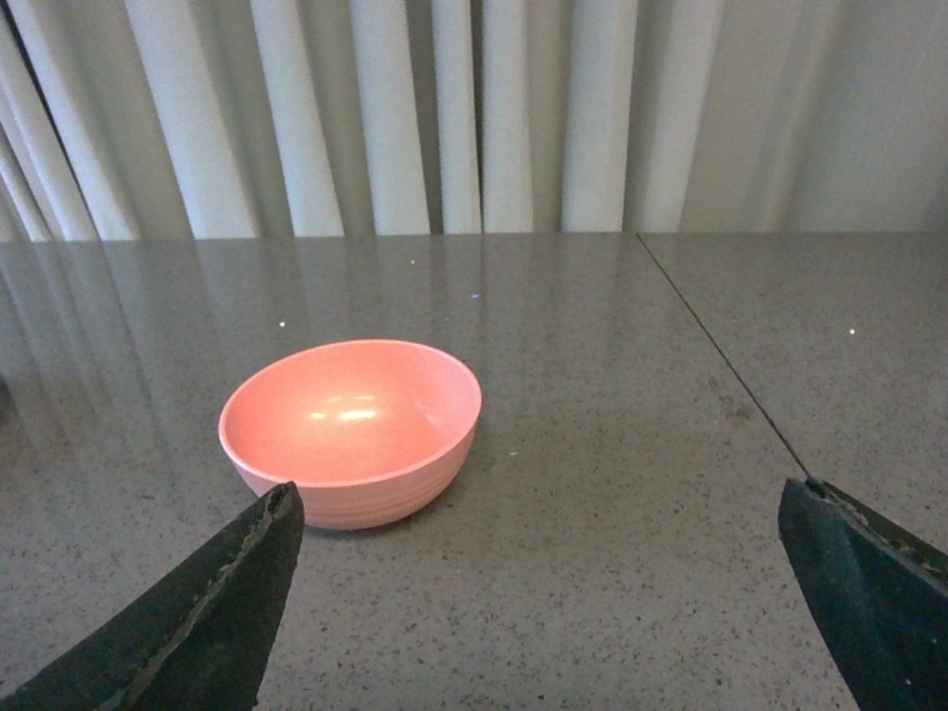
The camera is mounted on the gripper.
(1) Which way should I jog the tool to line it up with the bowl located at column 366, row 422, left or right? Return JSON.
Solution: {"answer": "left"}
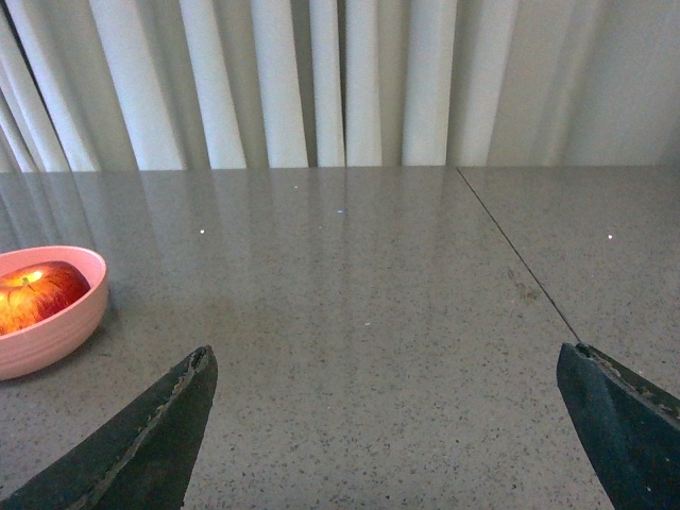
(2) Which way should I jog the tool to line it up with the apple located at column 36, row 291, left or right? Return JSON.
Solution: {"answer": "left"}
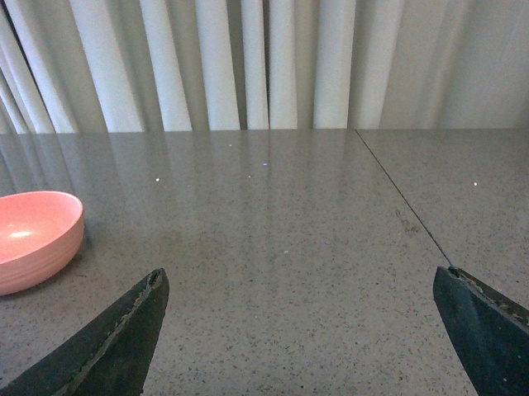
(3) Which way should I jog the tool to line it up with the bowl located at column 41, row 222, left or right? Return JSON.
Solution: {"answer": "left"}
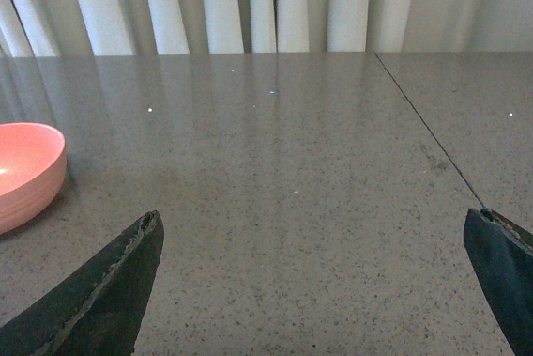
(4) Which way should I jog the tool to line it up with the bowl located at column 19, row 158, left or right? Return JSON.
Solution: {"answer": "left"}
